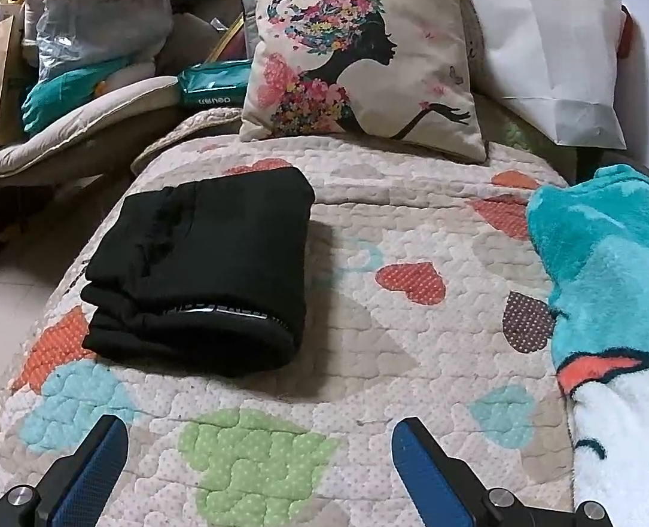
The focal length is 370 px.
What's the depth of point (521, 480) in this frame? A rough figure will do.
about 19 cm
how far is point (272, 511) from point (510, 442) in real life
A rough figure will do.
about 17 cm
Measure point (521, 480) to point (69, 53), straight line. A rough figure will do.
about 96 cm
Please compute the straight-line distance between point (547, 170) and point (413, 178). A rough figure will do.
about 27 cm
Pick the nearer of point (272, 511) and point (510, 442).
point (272, 511)
